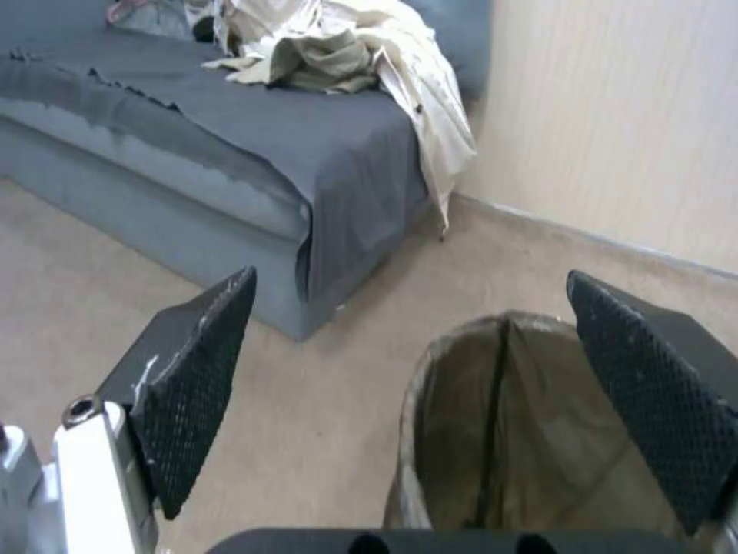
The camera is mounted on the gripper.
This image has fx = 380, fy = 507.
When the spot at column 102, row 209 and the trash can located at column 508, row 438 are compared by camera distance, the farther is the spot at column 102, row 209.
When the spot at column 531, row 228 and the spot at column 633, row 45 are compared by camera distance, the farther is the spot at column 531, row 228.
When the spot at column 483, row 187 and the spot at column 464, row 305 are compared by camera distance, the farther is the spot at column 483, row 187.
